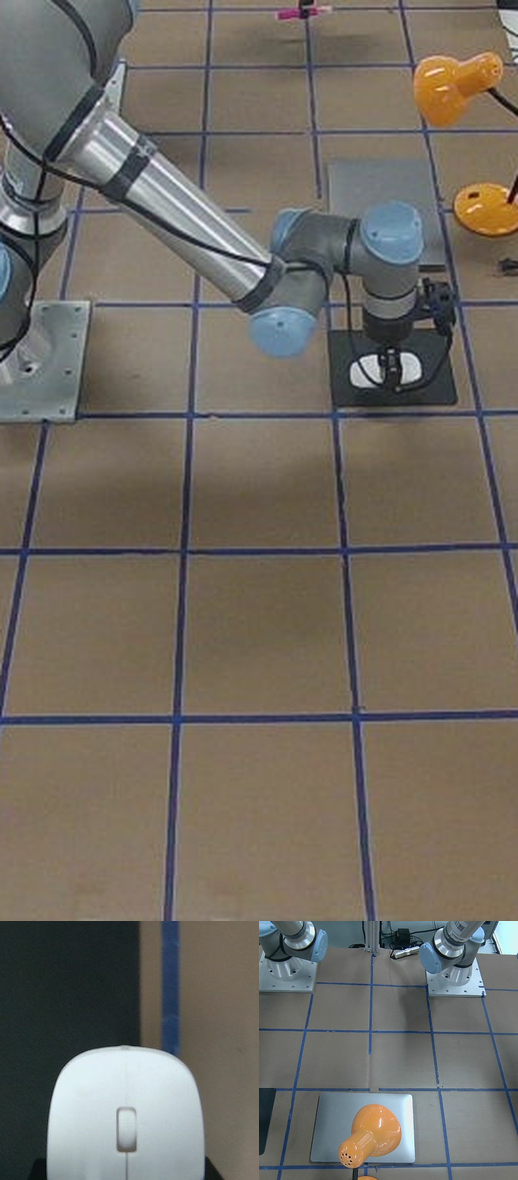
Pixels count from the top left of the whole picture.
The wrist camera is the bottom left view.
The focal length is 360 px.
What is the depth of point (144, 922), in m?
0.19
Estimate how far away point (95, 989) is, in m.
0.19
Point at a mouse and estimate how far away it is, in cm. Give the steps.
Position in the image: (125, 1140)
Opposite edges: (47, 1137), (204, 1142)
Size in pixels = sqrt((204 - 47)^2 + (1142 - 1137)^2) = 157 px
True size ≈ 5.7 cm
Depth = focal length * true size / size in pixels = 360 * 5.7 / 157 = 13.1 cm
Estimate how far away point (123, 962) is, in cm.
19.2
